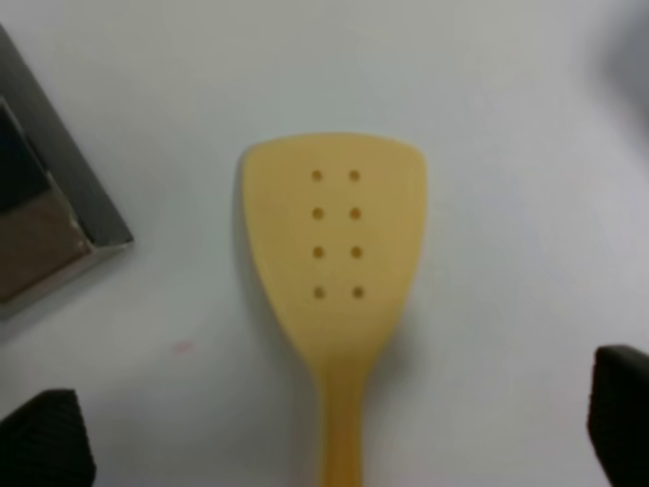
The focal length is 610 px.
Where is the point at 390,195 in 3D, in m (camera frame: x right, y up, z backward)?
(0.015, 0.013, -0.154)

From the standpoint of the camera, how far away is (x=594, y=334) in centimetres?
16.6

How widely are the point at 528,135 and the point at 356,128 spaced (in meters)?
0.05

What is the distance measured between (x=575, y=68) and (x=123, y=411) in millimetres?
150

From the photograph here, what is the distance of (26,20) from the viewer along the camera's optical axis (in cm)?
15.6

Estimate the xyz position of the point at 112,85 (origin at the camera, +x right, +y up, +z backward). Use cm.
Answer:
(-5.6, 4.1, -15.9)

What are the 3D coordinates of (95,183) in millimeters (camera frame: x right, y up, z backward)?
(-58, 16, -153)

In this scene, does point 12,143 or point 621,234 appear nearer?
point 12,143

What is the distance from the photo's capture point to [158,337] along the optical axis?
6.47 inches

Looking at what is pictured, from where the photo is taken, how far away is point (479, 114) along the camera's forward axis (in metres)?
0.16

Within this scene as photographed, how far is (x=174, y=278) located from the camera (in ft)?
0.54

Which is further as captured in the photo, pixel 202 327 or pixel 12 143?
pixel 202 327

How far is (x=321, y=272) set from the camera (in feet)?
0.50

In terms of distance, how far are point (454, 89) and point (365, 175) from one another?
0.03 metres

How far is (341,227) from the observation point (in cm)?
15.3

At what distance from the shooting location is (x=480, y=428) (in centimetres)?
16.7

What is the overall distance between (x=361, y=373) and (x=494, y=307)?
0.04 m

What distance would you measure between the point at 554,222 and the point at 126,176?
0.11m

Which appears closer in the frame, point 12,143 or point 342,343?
point 12,143

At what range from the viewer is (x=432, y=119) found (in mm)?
163

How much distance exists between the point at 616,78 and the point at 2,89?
0.15 metres
